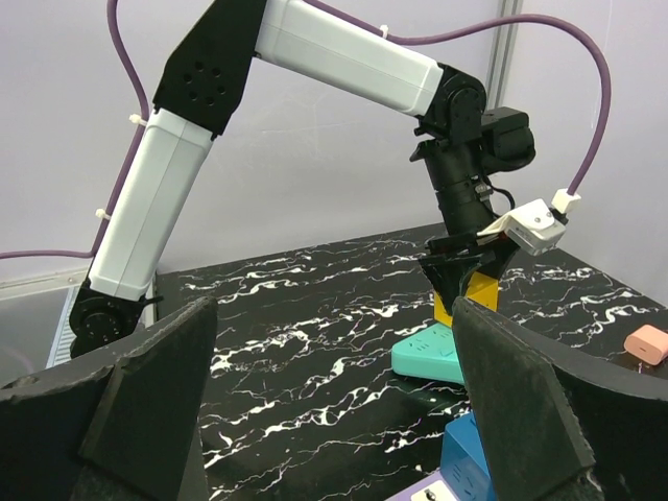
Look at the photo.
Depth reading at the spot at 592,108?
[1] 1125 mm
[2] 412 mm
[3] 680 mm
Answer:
[3] 680 mm
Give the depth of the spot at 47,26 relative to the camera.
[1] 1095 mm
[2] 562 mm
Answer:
[2] 562 mm
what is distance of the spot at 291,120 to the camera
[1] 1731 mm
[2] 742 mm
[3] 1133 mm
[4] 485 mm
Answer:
[2] 742 mm
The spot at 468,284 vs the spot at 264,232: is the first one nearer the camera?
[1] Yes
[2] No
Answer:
[1] Yes
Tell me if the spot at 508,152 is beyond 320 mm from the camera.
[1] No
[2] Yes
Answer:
[2] Yes
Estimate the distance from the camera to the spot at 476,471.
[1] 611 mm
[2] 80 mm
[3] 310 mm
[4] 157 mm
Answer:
[3] 310 mm
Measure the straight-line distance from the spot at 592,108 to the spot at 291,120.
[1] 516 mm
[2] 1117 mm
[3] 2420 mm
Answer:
[1] 516 mm
